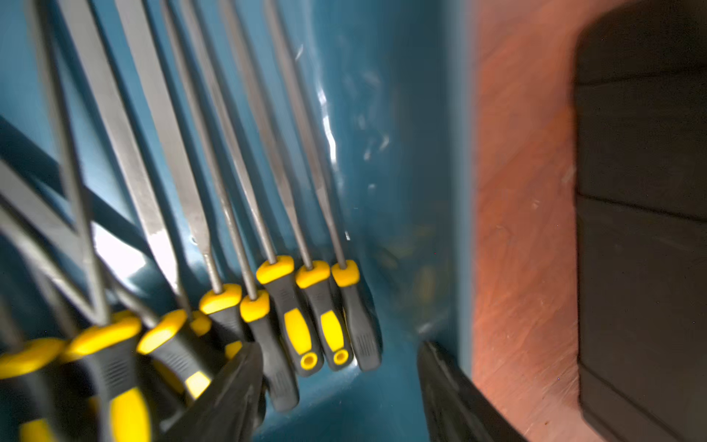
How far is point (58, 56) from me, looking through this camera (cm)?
7.6 cm

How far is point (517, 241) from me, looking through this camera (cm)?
17.6 cm

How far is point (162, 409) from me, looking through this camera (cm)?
9.3 cm

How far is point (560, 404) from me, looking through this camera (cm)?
28.7 cm

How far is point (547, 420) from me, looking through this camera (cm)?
28.8 cm

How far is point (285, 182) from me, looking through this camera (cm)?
10.4 cm

